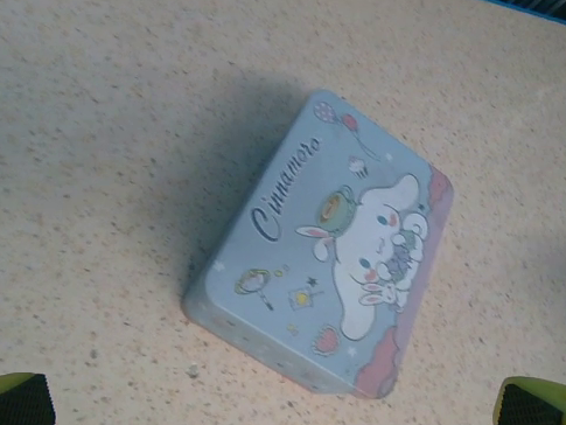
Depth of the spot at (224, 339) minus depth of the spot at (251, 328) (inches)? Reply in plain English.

Roughly 2.2 inches.

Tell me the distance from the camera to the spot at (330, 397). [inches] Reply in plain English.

About 12.8 inches from the camera.

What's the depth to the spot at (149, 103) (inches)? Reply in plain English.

About 13.8 inches.

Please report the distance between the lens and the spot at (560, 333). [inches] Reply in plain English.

The camera is 17.3 inches from the spot at (560, 333).

